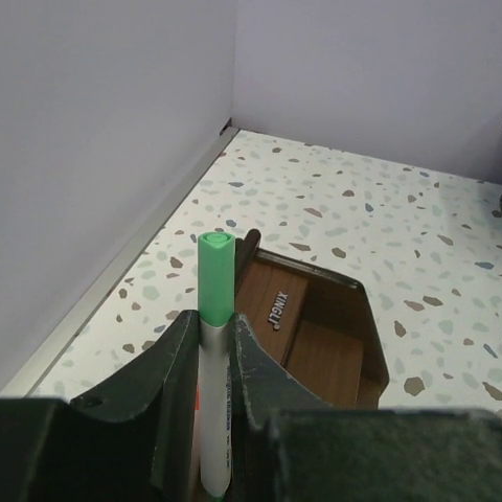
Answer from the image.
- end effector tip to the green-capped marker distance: 2 cm.
